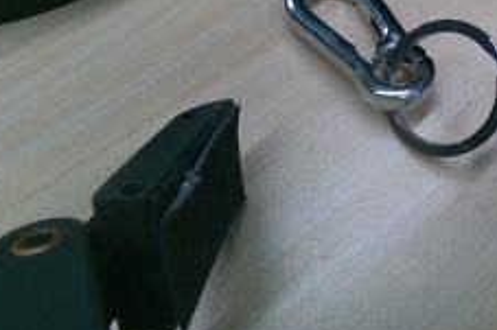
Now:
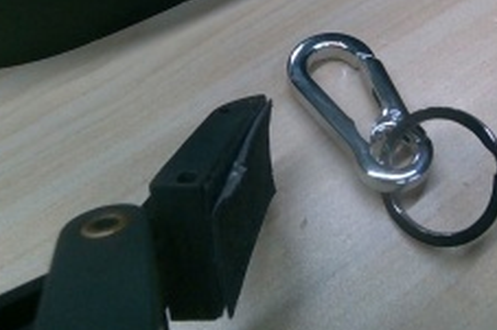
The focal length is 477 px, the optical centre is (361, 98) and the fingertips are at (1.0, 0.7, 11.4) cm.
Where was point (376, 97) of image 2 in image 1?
[376, 27]
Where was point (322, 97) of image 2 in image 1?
[322, 26]
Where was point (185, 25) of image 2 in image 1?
out of view
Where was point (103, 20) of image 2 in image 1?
out of view
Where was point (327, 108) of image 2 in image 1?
[327, 36]
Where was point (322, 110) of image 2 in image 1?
[323, 38]
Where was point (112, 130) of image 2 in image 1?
[114, 74]
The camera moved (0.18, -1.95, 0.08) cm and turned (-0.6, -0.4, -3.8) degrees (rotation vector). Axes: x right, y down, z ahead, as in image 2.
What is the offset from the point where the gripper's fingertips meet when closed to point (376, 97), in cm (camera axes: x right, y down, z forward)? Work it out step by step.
Same point in image 1: (376, 27)
Lens distortion: small
Corrected for the turn = (376, 27) rotated by (0.6, 0.4, 3.8) degrees = (384, 23)
Parallax in y = 23 - 97 = -74 px
Pixels from centre = 23 - 98 = -75 px
Depth = (focal length * move down - pixels from centre * move ahead) / parallax = (477 * (-1.95) - (-75) * 0.08) / (-74) = (-930.15 - (-6)) / (-74) = -924.15 / (-74) = 12.5 cm
Right of the camera = (x - centre x) * depth / focal length = (376 - 361) * 12.5 / 477 = 0.4 cm
Down from the camera = (y - centre y) * depth / focal length = (97 - 98) * 12.5 / 477 = 0.0 cm
From the fingertips = (right, down, depth) - fingertips = (0.4, 0.0, 12.5) - (1.0, 0.7, 11.4) = (-0.6, -0.7, 1.1) cm
If I closed now, would that point be between the fingertips? maybe
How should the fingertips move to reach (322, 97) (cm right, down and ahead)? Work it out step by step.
Same point in image 1: (322, 26)
Lens distortion: small
Corrected for the turn = (322, 26) rotated by (0.6, 0.4, 3.8) degrees = (330, 19)
Parallax in y = 19 - 97 = -78 px
Pixels from centre = 19 - 98 = -79 px
Depth = (focal length * move down - pixels from centre * move ahead) / parallax = (477 * (-1.95) - (-79) * 0.08) / (-78) = (-930.15 - (-6.32)) / (-78) = -923.83 / (-78) = 11.8 cm
Right of the camera = (x - centre x) * depth / focal length = (322 - 361) * 11.8 / 477 = -1.0 cm
Down from the camera = (y - centre y) * depth / focal length = (97 - 98) * 11.8 / 477 = 0.0 cm
From the fingertips = (right, down, depth) - fingertips = (-1.0, 0.0, 11.8) - (1.0, 0.7, 11.4) = (-2.0, -0.7, 0.4) cm
If I closed now, would that point be between the fingertips? maybe
